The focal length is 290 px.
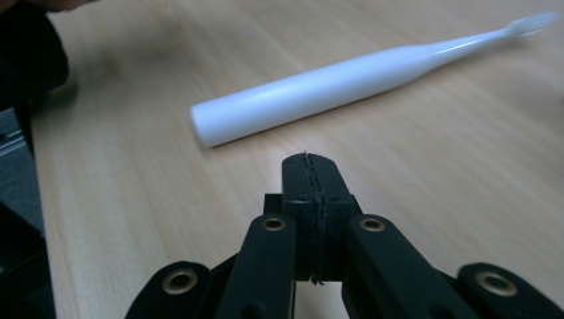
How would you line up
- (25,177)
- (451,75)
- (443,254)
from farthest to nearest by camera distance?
(25,177) → (451,75) → (443,254)

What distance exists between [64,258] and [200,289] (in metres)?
0.13

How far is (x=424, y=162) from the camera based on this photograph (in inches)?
6.02

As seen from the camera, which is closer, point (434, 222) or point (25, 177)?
point (434, 222)

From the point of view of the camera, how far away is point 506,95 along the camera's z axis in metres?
0.17

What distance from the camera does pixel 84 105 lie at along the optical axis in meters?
0.20

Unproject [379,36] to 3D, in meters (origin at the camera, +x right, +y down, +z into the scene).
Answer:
(0.073, -0.091, 0.213)

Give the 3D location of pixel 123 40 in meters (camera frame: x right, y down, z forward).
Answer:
(-0.134, -0.100, 0.242)

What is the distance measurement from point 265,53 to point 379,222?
176 millimetres

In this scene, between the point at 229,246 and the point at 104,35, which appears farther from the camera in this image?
the point at 104,35

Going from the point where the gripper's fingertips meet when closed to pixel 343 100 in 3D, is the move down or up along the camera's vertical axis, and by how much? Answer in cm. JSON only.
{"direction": "up", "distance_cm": 4.2}

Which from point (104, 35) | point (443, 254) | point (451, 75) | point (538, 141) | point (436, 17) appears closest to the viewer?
point (443, 254)

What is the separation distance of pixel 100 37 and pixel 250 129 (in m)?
0.18

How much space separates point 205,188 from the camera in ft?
0.52

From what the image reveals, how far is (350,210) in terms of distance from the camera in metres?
0.07

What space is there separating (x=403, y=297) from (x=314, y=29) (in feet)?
0.71

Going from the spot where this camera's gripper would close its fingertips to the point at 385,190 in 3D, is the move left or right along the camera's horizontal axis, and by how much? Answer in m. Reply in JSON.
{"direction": "right", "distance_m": 0.044}

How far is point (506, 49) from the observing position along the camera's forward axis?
0.19 meters

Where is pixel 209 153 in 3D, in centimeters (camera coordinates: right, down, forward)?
(-4.2, -0.3, 17.0)

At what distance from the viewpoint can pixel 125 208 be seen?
15.5 cm

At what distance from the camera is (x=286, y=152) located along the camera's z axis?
0.541 feet

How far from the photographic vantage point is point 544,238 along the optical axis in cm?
12.7

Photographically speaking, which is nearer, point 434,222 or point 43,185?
point 434,222

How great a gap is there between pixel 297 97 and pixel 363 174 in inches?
2.22

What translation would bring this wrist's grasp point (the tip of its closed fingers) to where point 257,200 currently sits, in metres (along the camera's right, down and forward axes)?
(-0.021, 0.015, 0.038)

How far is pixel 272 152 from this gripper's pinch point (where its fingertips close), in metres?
0.06

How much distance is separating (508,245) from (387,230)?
99mm
